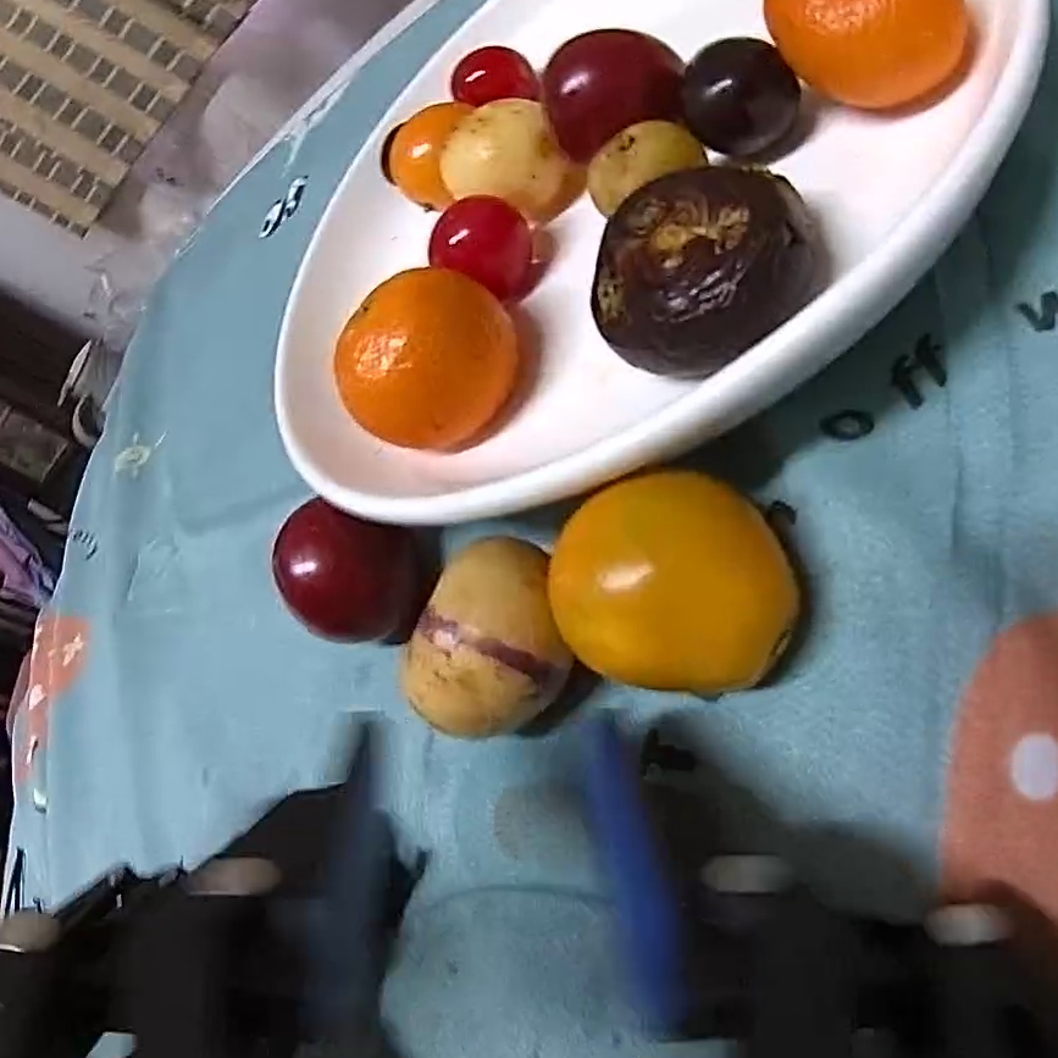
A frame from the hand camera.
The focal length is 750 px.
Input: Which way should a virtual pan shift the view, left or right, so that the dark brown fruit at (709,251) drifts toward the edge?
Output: left
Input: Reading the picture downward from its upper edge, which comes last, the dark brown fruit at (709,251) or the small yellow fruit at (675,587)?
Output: the small yellow fruit
